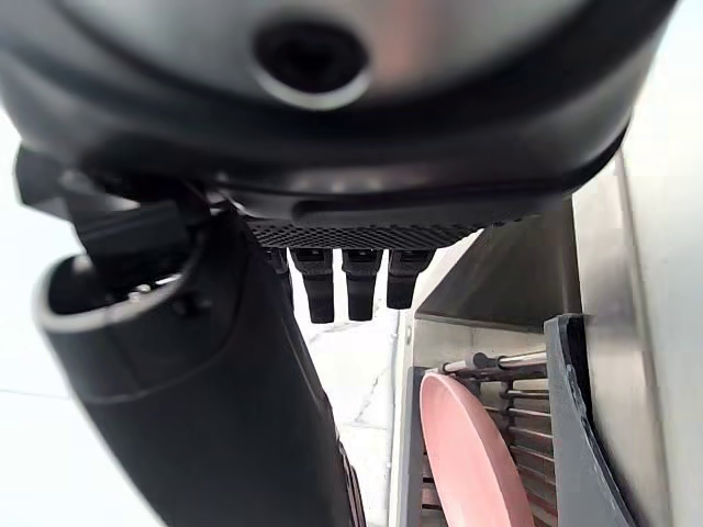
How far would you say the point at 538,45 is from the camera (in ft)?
0.142

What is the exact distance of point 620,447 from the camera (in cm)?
11.6

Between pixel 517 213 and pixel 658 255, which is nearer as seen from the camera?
pixel 517 213

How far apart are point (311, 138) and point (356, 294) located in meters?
0.114

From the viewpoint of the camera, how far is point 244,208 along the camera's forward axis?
6.4cm

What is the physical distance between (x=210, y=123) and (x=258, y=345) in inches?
1.51

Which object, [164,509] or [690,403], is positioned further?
[690,403]

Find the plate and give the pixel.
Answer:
(467, 462)

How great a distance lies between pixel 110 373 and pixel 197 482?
0.026 m

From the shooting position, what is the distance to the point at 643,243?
0.376 feet

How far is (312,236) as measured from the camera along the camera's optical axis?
93 mm

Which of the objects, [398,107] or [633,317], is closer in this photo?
[398,107]

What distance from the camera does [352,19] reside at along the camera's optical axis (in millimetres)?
41

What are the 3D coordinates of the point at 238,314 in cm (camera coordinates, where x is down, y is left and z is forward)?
(0.7, 2.0, 5.9)

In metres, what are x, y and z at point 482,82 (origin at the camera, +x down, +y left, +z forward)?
(-0.027, -0.019, 0.047)

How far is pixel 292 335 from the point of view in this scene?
7.1 cm

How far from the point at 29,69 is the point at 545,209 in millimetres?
84

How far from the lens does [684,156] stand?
10.3 cm
